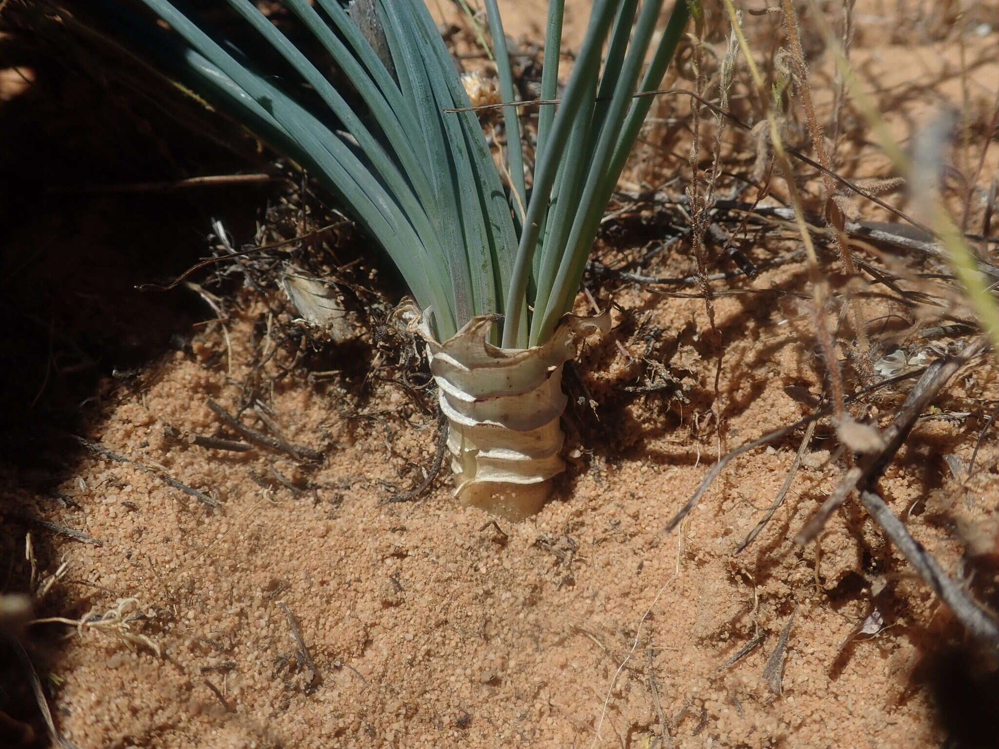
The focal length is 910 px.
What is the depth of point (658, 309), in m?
0.169
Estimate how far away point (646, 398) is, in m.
0.165
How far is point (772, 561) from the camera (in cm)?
14.6
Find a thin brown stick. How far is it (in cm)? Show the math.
Pixel: (747, 129)
Opposite edges: (448, 109), (931, 233)
Size in pixels = sqrt((931 - 448)^2 + (233 - 109)^2) = 499 px
Physical size: about 7.3 cm
Distance = focal length * physical size / size in pixels = 910 * 7.3 / 499 = 13.3 cm
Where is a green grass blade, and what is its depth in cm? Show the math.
Pixel: (565, 205)
Opposite edges: (530, 344), (594, 63)
Size in pixels = sqrt((594 - 530)^2 + (344 - 63)^2) = 288 px
Physical size: about 4.1 cm
Distance = focal length * physical size / size in pixels = 910 * 4.1 / 288 = 13.0 cm
